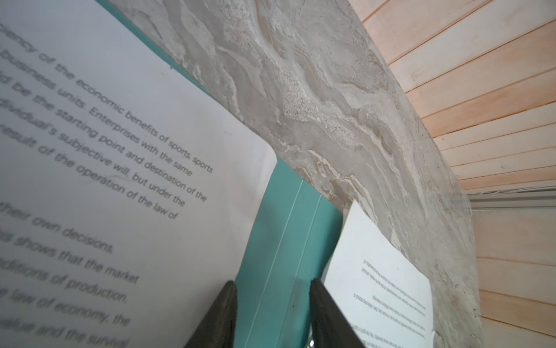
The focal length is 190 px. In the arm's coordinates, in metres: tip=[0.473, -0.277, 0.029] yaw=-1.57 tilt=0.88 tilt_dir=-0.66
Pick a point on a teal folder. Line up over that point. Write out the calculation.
Teal folder: pixel (296, 230)
Going straight down, the gripper lands at: (256, 284)
Offset right in the image ≈ 0.031 m
Offset up in the image ≈ 0.026 m
Image right, in the arm's axes = (cos(yaw), sin(yaw)) = (cos(-1.57), sin(-1.57)) = (0.001, -1.000)
Image up, in the arm's axes = (-sin(yaw), cos(yaw)) = (1.000, 0.001)
Move = offset right * image right + offset up * image up = 0.031 * (0.001, -1.000) + 0.026 * (1.000, 0.001) = (0.026, -0.031) m
Target = tip + move = (0.473, -0.277) + (0.026, -0.031) = (0.499, -0.308) m
Length of the move = sqrt(0.026^2 + (-0.031)^2) = 0.040 m
Lined up before the move (within 0.02 m)? 0.040 >= 0.02, so no
